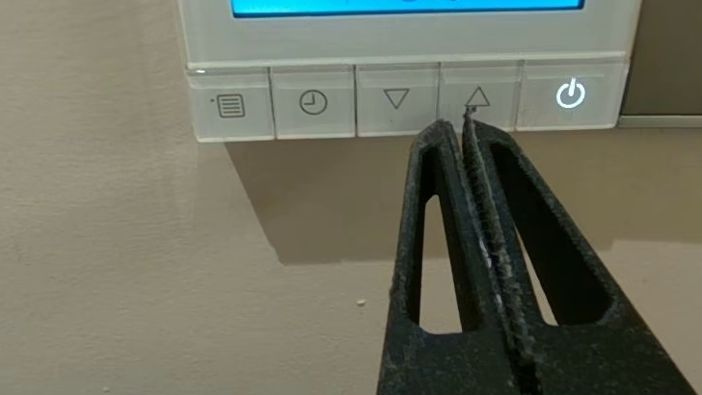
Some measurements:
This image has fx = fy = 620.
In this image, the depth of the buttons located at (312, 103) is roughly 12 cm.
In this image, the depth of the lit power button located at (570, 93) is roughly 12 cm.
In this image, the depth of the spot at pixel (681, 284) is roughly 17 cm.
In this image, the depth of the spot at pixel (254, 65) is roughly 12 cm.
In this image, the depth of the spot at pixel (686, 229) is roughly 16 cm.
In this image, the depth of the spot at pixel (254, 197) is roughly 15 cm.
